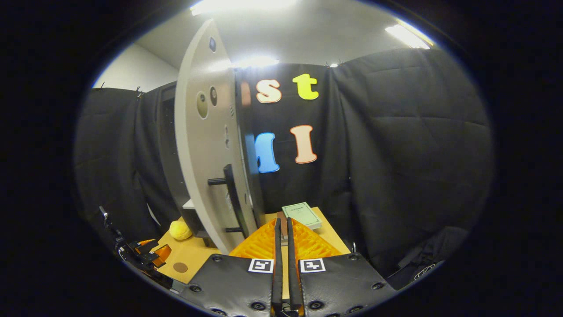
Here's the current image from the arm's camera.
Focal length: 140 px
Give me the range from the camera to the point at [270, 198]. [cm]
Approximately 103.2 centimeters.
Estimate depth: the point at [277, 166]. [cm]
Maybe 99.3 centimeters.
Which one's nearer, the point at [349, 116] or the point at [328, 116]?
The point at [349, 116] sits closer.
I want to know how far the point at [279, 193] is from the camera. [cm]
Looks like 103.8 centimeters.
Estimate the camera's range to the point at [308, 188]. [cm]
Maybe 107.5 centimeters.
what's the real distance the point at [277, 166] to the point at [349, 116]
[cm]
Estimated: 65.8 centimeters.
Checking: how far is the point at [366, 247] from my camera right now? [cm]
The point at [366, 247] sits about 73.2 centimeters away.
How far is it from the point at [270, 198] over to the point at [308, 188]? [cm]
My estimate is 31.1 centimeters.
